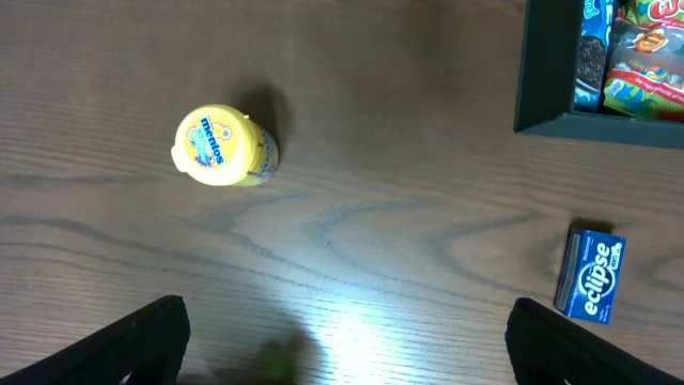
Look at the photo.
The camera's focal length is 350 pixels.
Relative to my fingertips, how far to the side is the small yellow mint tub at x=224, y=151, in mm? My estimate is 80 millimeters left.
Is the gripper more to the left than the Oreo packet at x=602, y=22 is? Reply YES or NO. YES
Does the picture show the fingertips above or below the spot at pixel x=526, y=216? In the picture, the fingertips are below the spot at pixel x=526, y=216.
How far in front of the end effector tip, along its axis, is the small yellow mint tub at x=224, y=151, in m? Roughly 0.150 meters ahead of the tips.
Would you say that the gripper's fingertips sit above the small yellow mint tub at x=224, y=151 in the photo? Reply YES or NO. NO.
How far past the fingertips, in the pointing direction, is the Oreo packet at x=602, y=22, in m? 0.230 meters from the fingertips.
